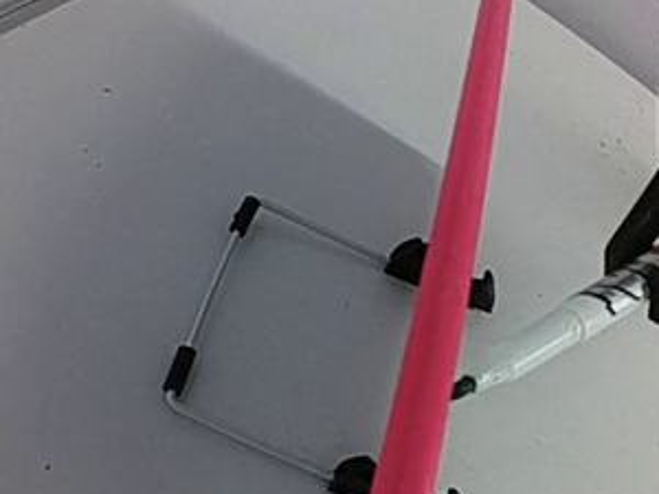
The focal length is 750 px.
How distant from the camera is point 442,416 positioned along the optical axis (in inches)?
3.05

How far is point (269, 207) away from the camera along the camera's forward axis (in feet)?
1.610

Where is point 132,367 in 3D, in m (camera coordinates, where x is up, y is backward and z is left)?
(-0.065, -0.396, 0.108)

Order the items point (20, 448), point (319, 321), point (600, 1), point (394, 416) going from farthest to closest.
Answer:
1. point (600, 1)
2. point (319, 321)
3. point (20, 448)
4. point (394, 416)

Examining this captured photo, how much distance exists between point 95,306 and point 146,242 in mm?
55

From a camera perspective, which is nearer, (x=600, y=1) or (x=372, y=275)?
(x=372, y=275)

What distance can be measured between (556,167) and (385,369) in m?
0.272

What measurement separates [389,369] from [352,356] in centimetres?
2.4

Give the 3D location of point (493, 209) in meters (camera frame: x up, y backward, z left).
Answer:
(0.029, -0.555, -0.123)

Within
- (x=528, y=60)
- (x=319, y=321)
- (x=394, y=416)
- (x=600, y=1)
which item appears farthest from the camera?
(x=600, y=1)

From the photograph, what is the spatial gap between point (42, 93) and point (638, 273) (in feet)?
1.469

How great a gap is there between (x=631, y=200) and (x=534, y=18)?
0.254 m

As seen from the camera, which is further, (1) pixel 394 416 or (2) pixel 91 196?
(2) pixel 91 196

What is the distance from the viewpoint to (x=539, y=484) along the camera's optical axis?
0.423 m

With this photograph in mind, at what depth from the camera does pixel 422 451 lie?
74mm

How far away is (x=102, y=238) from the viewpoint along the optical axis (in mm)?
440

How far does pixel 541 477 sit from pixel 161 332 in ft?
0.794

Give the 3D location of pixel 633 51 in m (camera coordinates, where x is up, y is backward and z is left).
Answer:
(0.223, -0.772, -0.337)

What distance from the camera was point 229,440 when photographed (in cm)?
38.7

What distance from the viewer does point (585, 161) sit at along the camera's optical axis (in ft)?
2.073

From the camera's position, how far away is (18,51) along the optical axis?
51.5cm

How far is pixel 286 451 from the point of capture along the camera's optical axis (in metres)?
0.394

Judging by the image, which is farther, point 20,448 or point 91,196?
point 91,196
